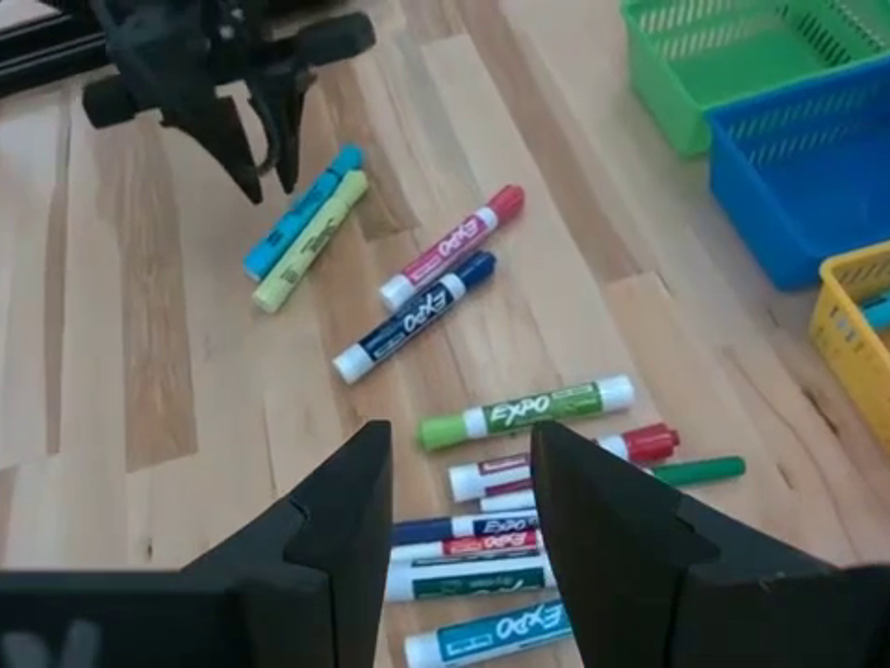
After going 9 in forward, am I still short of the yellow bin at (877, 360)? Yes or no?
No.
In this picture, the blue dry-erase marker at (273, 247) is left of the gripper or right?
Left, that's it.
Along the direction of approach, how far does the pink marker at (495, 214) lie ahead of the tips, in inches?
That'd be 11.9 in.
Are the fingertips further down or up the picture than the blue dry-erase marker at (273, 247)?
In the picture, the fingertips appear further down.
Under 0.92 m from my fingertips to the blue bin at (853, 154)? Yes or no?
Yes.
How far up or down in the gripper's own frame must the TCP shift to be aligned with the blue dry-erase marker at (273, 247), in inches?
Go 1.2 in down.
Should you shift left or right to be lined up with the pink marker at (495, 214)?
Easy: right.
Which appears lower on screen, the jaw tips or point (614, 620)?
In the 2D image, point (614, 620) appears lower than the jaw tips.
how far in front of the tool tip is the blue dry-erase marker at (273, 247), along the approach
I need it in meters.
Roughly 0.305 m.
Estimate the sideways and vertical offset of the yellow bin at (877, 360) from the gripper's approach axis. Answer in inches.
Go 8.3 in right and 2.1 in down.
